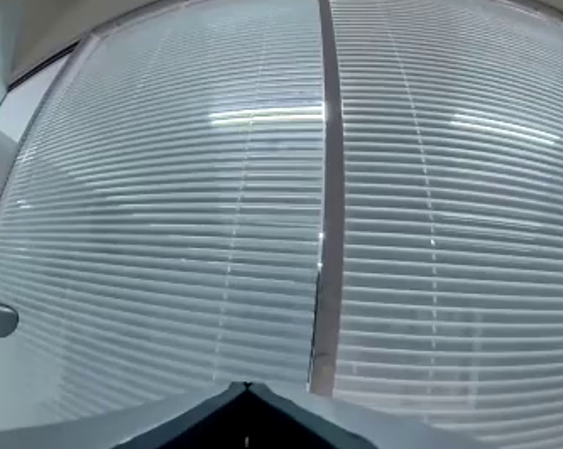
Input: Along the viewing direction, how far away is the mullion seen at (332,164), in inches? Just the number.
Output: 17.2
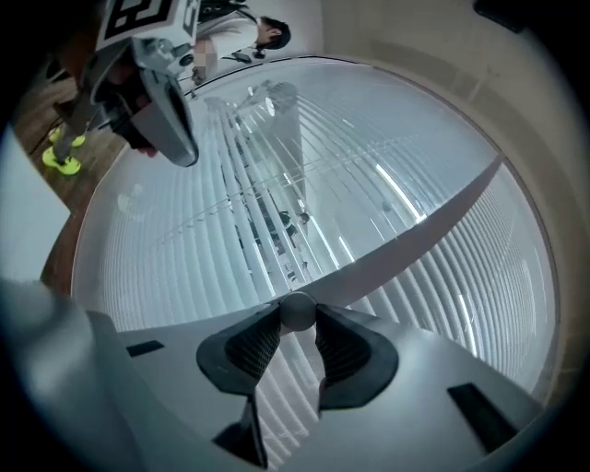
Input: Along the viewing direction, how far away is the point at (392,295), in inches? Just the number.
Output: 4.7
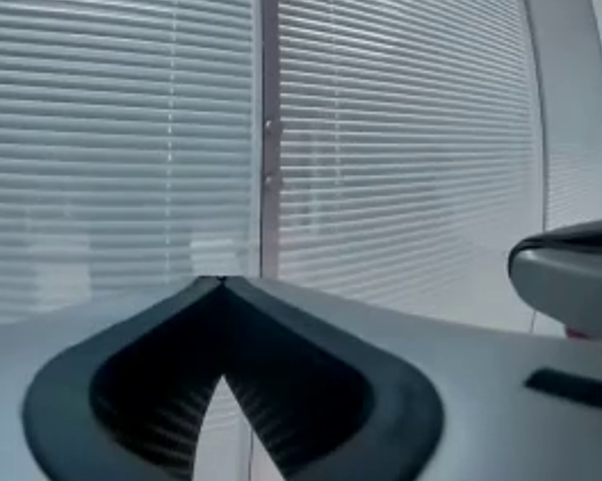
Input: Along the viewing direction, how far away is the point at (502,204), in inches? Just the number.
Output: 39.8
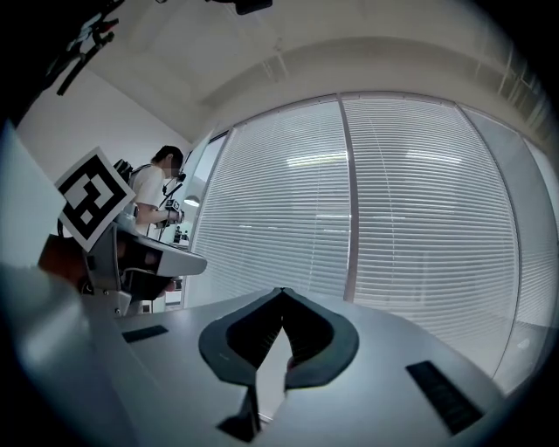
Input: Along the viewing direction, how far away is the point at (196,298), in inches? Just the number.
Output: 29.7
